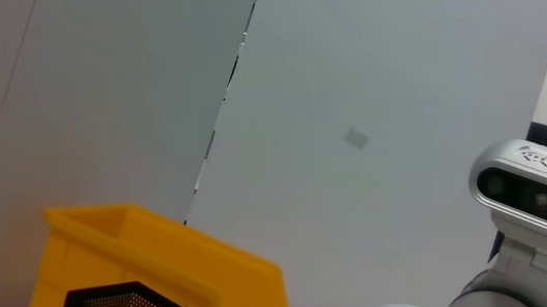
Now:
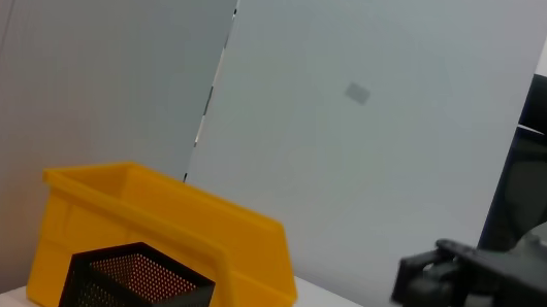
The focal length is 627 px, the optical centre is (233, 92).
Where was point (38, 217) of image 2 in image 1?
[37, 257]
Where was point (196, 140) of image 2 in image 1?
[196, 186]
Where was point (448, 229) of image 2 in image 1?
[447, 277]
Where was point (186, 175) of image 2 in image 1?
[185, 221]
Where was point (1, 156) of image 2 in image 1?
[3, 194]
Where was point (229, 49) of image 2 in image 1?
[230, 94]
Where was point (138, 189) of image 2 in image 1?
[137, 230]
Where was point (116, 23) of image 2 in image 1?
[119, 66]
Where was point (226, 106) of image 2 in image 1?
[227, 150]
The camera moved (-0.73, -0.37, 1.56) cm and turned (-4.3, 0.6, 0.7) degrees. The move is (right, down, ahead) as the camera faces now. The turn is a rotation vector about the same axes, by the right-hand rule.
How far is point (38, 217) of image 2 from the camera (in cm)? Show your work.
In image 1: (37, 257)
Lens distortion: small
Without the rotation = (37, 257) rotated by (4.3, -0.6, -0.7) degrees = (35, 210)
Shift in y = 210 - 217 = -7 px, too small to triangulate
Estimated depth ~ 63.5 cm
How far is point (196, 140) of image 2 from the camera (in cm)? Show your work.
In image 1: (196, 186)
Lens distortion: small
Without the rotation = (196, 186) rotated by (4.3, -0.6, -0.7) degrees = (191, 139)
Shift in x = 191 - 196 = -5 px, too small to triangulate
Estimated depth ~ 90.3 cm
